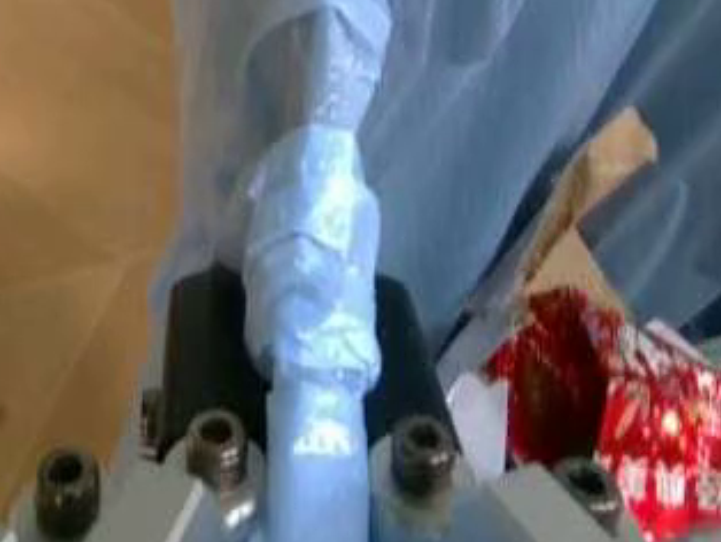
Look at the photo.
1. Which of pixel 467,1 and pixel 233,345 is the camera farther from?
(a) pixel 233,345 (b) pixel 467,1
(b)
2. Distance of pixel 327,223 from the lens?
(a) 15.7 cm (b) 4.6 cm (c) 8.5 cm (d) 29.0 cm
(c)
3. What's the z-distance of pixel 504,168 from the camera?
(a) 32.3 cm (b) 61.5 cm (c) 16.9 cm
(c)
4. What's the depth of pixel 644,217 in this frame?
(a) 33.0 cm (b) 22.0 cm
(b)
